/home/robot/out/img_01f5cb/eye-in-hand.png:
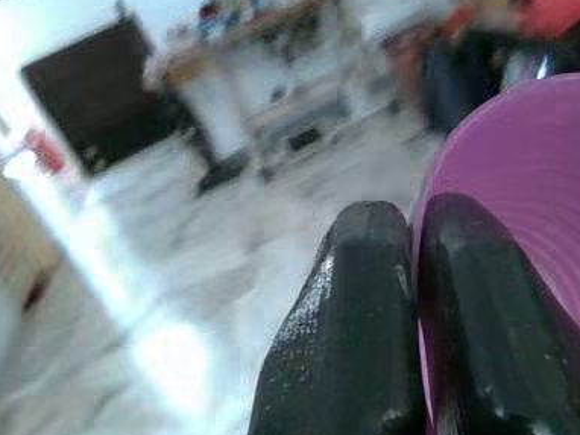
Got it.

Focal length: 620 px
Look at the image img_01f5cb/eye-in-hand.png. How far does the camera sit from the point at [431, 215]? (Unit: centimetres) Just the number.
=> 8.8
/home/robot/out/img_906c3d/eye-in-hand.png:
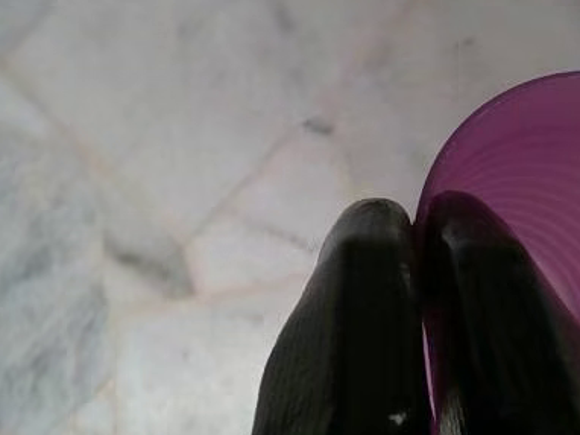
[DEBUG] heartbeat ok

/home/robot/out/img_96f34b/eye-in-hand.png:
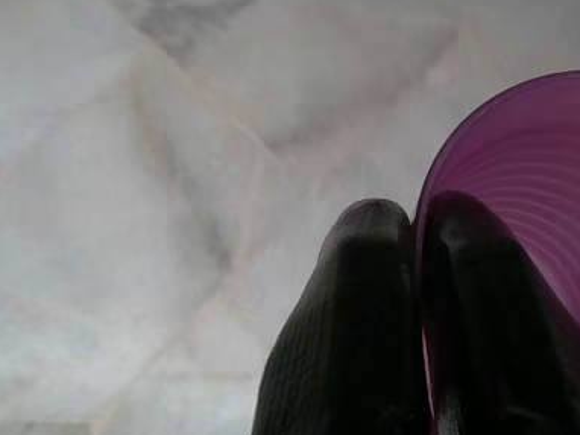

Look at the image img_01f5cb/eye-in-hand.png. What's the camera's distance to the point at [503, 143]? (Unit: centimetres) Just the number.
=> 11.5
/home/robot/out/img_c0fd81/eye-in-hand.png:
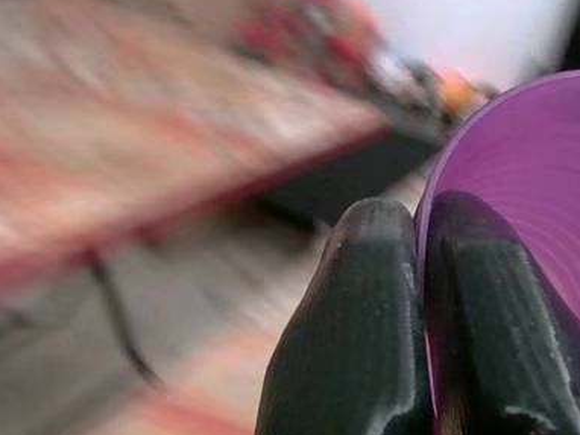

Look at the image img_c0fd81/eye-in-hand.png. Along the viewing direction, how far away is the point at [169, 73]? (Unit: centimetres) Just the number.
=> 98.0
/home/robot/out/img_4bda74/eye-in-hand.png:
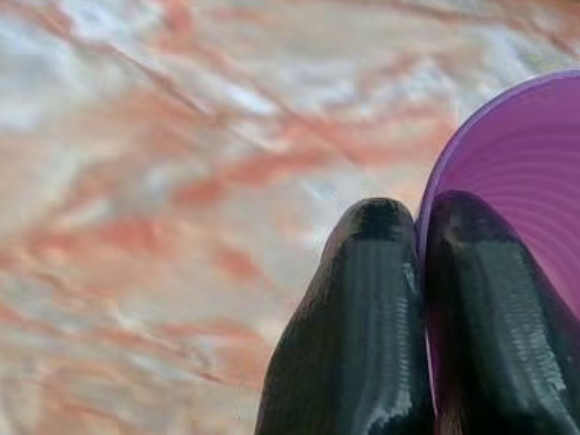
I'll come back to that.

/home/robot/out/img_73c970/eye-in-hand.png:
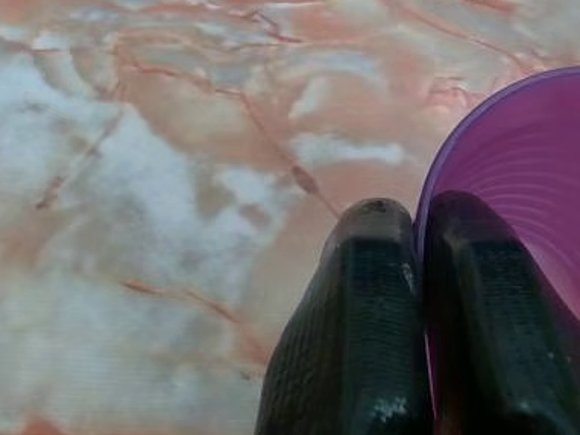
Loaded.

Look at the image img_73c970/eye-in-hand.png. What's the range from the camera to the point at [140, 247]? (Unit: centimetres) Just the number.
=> 19.7
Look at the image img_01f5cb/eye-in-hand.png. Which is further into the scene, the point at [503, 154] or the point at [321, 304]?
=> point at [503, 154]
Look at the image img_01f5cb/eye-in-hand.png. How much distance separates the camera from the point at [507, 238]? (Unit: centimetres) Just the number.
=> 7.4
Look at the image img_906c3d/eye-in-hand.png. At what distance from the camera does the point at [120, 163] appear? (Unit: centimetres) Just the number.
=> 74.2
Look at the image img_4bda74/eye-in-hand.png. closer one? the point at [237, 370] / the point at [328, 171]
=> point at [237, 370]
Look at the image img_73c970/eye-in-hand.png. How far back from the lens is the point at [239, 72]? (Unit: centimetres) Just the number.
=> 23.2
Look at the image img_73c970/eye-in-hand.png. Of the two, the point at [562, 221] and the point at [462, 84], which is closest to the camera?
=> point at [562, 221]
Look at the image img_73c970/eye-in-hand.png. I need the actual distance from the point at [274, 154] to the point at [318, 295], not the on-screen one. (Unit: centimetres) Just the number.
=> 14.4
